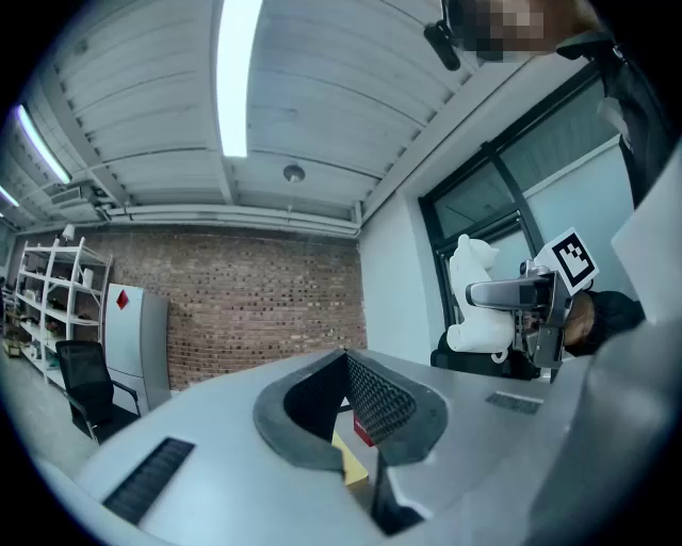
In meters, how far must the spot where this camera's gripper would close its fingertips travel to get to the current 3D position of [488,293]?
0.136

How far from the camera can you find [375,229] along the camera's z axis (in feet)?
6.967

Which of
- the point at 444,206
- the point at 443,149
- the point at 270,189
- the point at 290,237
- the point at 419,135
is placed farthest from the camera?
the point at 290,237

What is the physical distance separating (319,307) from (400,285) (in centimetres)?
106.4

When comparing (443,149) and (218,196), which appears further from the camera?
(218,196)

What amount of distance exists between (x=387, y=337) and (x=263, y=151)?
2410mm

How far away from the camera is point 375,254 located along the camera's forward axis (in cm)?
211.1

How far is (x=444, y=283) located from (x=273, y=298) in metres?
1.917

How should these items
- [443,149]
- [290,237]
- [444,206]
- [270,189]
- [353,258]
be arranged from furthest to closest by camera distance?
[353,258]
[290,237]
[270,189]
[444,206]
[443,149]

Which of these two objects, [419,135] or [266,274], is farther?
[266,274]

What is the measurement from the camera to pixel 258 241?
1989 mm

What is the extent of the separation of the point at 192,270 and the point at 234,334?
0.964 meters

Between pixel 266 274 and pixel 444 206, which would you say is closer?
pixel 444 206

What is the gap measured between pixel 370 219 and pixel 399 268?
957mm

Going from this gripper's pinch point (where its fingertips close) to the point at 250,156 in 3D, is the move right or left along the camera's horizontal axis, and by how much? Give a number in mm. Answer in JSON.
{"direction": "left", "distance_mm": 937}

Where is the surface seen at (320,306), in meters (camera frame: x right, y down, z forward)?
(-0.291, 0.470, 2.077)

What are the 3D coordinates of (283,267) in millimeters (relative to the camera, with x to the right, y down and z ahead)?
(-764, -51, 2034)

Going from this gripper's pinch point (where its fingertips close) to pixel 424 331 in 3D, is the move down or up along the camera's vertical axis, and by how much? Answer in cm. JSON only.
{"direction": "down", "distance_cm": 48.1}

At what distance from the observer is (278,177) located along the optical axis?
1.640 metres

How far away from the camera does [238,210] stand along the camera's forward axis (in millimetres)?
1569

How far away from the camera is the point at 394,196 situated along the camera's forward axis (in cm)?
175.2

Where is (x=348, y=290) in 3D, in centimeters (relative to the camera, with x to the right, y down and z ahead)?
(9.6, 28.2, 229.4)

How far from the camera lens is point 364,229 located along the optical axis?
7.906 ft

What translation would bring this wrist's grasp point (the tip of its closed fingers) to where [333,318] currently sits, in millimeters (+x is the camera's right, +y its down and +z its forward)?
(-133, 581, 1987)

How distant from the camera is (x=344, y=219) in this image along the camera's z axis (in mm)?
2367

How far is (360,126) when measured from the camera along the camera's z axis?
1.150 meters

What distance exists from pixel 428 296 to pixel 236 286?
211.0 centimetres
